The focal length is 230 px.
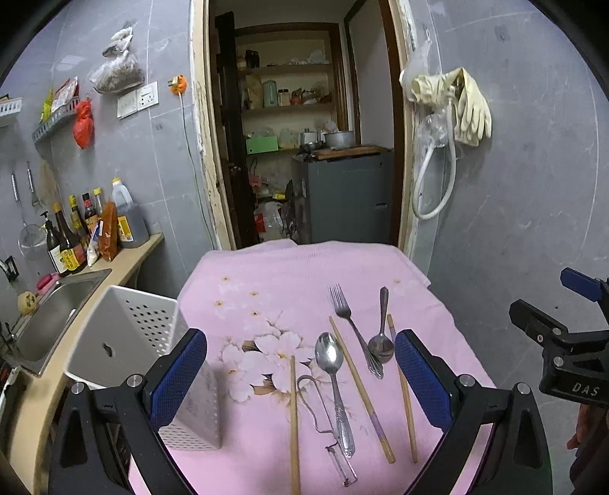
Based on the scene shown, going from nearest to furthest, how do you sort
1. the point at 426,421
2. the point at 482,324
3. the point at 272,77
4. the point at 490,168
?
1. the point at 426,421
2. the point at 490,168
3. the point at 482,324
4. the point at 272,77

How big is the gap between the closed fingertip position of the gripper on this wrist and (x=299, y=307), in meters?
0.26

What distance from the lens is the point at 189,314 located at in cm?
36.9

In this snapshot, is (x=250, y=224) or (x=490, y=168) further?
(x=250, y=224)

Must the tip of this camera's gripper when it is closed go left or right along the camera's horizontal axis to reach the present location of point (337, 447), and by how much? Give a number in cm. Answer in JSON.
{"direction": "right", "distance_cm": 3.9}

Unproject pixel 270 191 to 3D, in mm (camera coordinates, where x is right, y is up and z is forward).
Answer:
(-262, 636, 1942)

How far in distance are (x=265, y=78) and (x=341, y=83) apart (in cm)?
63.6

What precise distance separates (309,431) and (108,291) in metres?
0.26

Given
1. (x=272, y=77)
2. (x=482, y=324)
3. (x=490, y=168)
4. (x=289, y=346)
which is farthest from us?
(x=272, y=77)

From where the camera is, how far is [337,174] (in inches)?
41.73

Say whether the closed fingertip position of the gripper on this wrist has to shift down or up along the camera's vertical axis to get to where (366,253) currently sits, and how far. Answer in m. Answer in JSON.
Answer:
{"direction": "up", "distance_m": 0.061}

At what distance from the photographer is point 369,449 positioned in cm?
18.3

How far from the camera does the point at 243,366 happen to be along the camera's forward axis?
29.2cm

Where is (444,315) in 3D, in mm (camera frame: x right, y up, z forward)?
(240, -83, 332)

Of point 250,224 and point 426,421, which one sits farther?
point 250,224

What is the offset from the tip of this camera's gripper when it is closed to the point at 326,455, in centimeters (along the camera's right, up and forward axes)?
(2.7, -16.2, 5.2)

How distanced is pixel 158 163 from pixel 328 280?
0.66 metres

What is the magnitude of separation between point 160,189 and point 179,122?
0.780 feet

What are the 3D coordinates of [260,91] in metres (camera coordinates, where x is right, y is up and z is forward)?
(-0.330, 1.420, 1.513)

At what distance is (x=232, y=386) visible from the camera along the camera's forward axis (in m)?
0.26

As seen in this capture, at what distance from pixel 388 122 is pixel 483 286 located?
1.01 meters

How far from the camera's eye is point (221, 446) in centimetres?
19.2

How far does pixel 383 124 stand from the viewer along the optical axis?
1.15 metres

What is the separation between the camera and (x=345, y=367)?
0.28m

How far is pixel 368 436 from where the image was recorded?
19.7 centimetres

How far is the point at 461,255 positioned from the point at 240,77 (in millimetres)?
1942

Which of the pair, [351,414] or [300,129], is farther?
[300,129]
